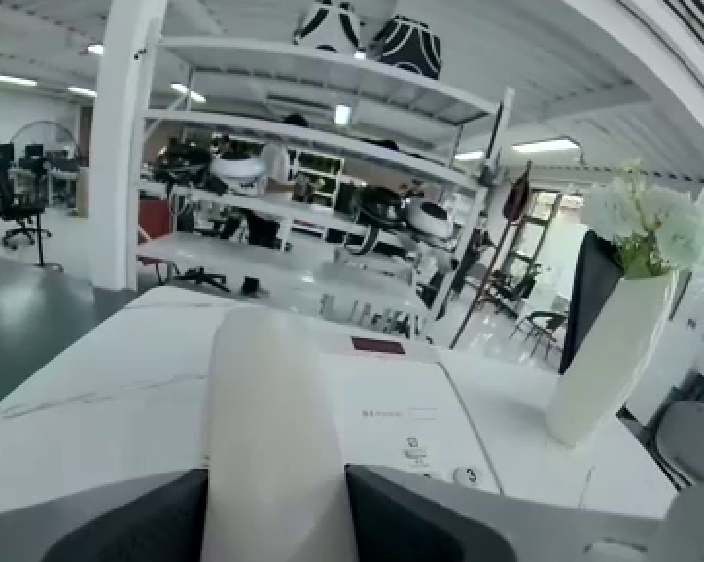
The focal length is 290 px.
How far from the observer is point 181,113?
1.305m

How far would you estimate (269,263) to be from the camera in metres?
1.865

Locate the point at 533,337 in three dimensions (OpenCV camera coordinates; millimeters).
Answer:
(2776, 774, 4275)

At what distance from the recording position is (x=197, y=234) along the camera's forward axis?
2.201m

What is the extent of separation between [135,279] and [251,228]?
0.955 m

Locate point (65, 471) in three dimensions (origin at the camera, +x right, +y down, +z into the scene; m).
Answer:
(-0.151, 0.103, 0.090)

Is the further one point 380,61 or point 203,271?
point 203,271

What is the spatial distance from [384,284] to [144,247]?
1629mm

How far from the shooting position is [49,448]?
0.095 m

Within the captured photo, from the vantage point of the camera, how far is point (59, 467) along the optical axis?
0.090 metres

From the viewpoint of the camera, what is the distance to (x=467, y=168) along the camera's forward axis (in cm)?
613.0

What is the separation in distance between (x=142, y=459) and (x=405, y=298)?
1.859 m

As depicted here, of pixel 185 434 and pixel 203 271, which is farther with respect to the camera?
pixel 203 271

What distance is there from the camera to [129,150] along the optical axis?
1.326m

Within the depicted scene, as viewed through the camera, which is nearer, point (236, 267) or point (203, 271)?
point (236, 267)

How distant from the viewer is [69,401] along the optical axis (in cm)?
12.9

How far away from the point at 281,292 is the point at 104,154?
191.5 centimetres
